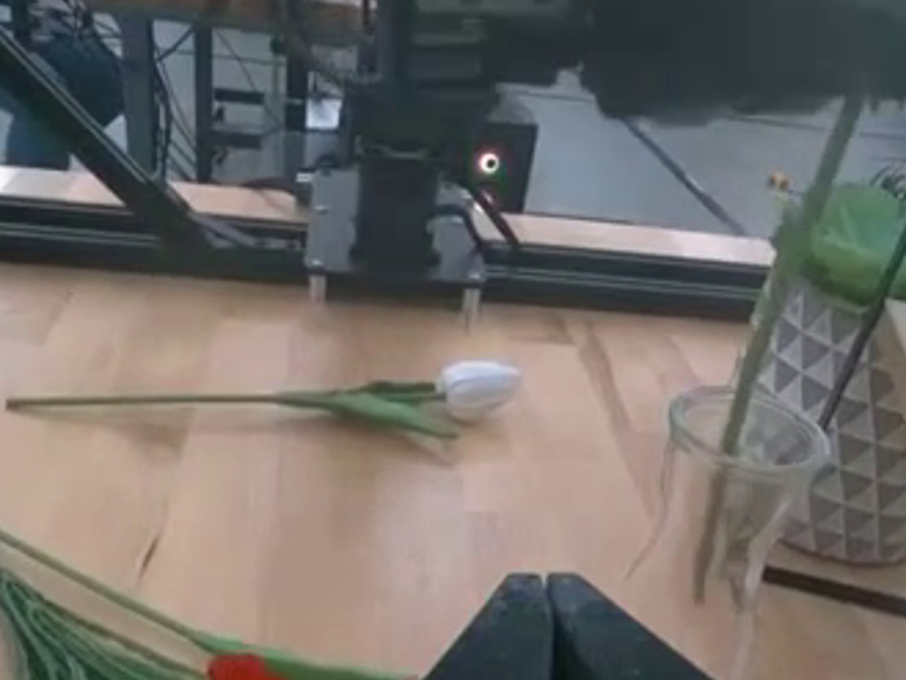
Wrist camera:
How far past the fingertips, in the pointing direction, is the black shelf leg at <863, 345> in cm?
Approx. 26.4 cm.
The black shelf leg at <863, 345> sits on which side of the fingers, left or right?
Right.
